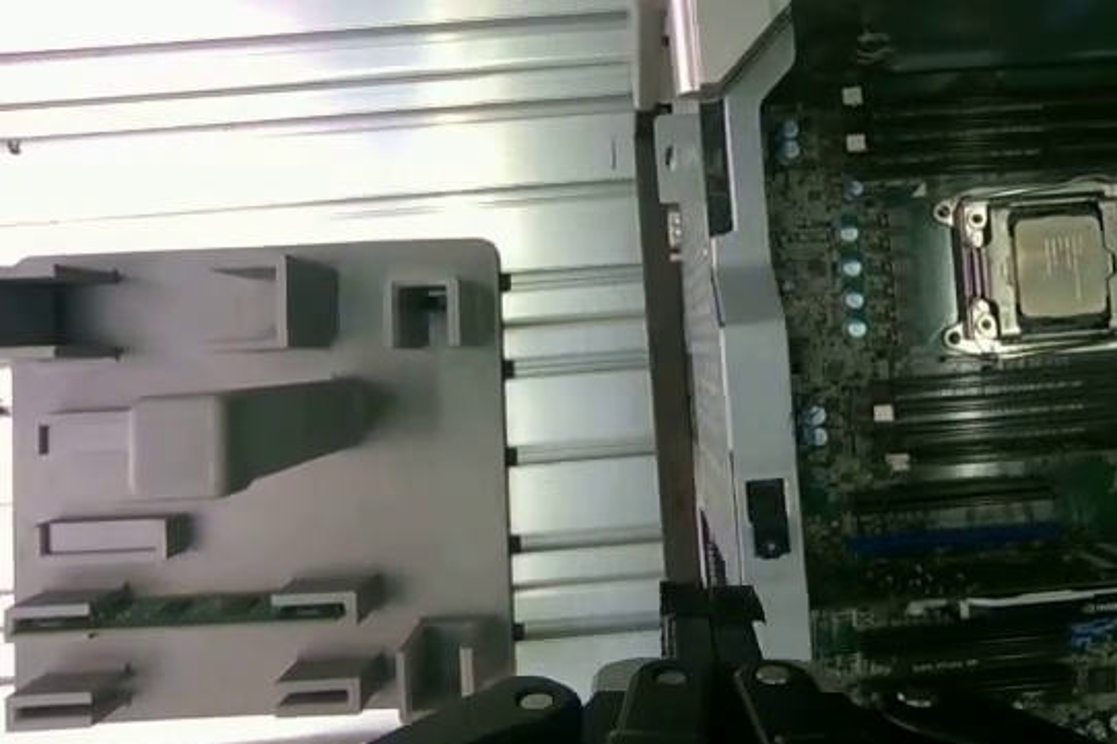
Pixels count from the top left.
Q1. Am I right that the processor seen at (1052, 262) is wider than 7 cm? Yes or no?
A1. No

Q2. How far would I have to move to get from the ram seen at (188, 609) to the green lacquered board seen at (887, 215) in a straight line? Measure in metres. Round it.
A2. 0.35 m

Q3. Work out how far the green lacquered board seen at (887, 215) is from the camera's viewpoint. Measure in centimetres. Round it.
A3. 36 cm

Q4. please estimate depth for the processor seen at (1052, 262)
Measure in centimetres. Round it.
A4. 35 cm

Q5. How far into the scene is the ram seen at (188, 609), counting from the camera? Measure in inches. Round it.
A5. 14 in

